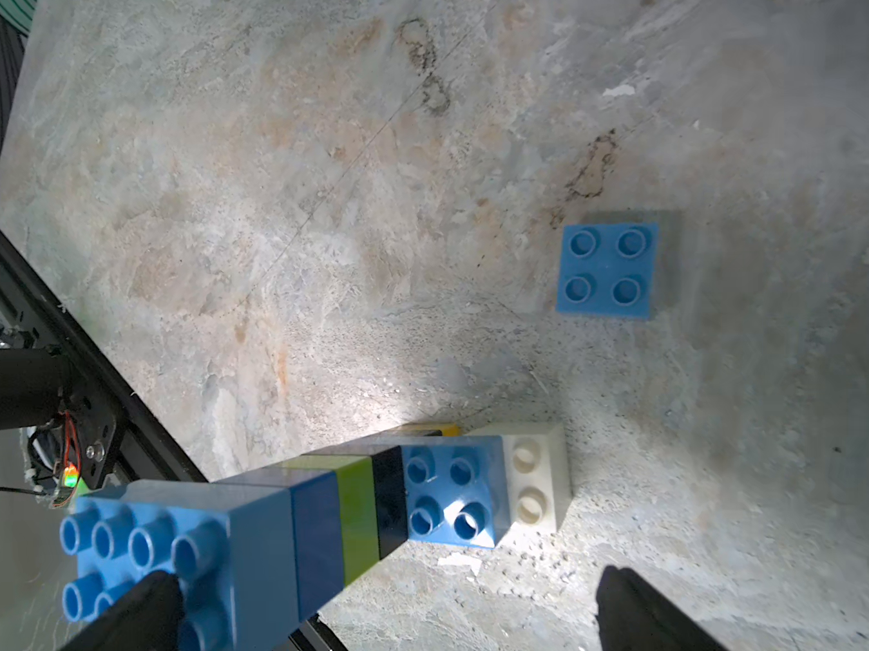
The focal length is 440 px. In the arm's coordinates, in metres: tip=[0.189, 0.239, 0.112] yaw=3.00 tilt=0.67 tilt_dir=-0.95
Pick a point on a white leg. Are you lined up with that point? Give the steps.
White leg: at (533, 480)
Going straight down, the gripper lands at: (466, 509)
Error right in the image ≈ 0.016 m
Error up in the image ≈ 0.005 m
Image right, in the arm's axes = (cos(yaw), sin(yaw)) = (cos(3.00), sin(3.00)) = (-0.990, 0.141)
Image up, in the arm's axes = (-sin(yaw), cos(yaw)) = (-0.141, -0.990)
Move = error right × image right + error up × image up = 0.016 × (-0.990, 0.141) + 0.005 × (-0.141, -0.990) = (-0.017, -0.003) m
Target = tip + move = (0.189, 0.239) + (-0.017, -0.003) = (0.172, 0.236) m
Length of the move = √((-0.017)² + (-0.003)²) = 0.017 m
Lined up (within 0.02 m)? 0.017 < 0.02, so yes
